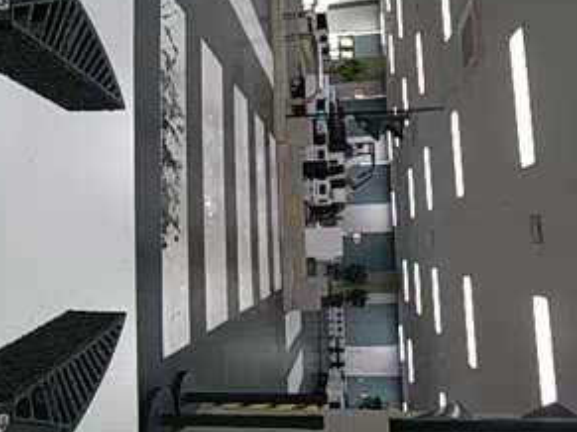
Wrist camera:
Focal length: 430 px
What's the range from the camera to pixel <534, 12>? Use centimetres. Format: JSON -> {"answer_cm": 366.8}
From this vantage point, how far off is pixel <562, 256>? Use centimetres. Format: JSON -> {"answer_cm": 341.9}
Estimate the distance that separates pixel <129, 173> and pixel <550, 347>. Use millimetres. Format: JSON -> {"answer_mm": 3633}
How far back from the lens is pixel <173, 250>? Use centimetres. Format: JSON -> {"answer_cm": 261.2}
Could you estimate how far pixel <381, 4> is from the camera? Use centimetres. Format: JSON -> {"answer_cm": 1158.4}
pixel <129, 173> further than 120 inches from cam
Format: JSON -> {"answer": false}
